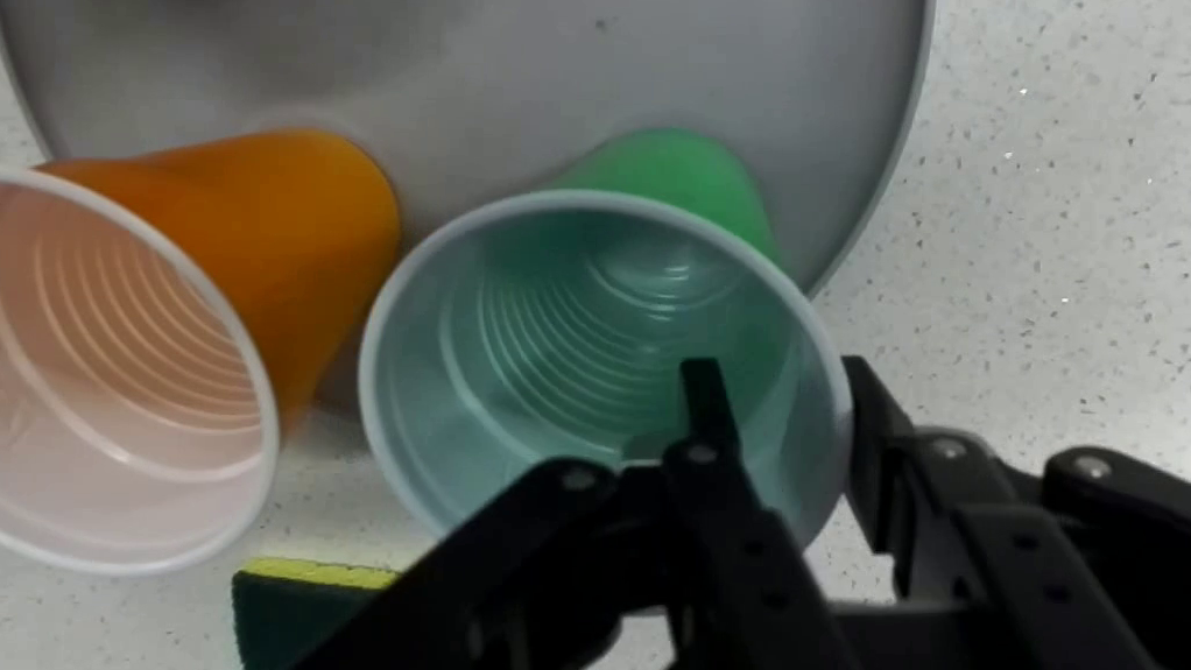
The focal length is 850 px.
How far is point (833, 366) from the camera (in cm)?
15.3
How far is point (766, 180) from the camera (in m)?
0.26
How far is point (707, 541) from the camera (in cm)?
9.9
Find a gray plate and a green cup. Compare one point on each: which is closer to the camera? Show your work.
Gray plate: at (591, 43), depth ≈ 24.6 cm
Green cup: at (579, 345), depth ≈ 21.8 cm
Depths: 21.8 < 24.6
Answer: green cup
